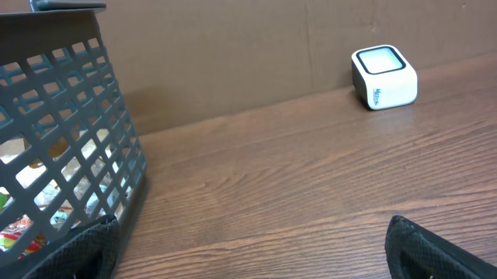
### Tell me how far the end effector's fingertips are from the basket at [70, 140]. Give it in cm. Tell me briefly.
Estimated at 22.9cm.

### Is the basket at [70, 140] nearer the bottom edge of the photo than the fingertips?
No.

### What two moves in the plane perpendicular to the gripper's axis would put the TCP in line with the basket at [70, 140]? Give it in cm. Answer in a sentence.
It's 17.3cm to the left and 3.4cm down.

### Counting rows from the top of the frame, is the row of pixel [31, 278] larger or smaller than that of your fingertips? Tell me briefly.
The row number is larger for pixel [31, 278].

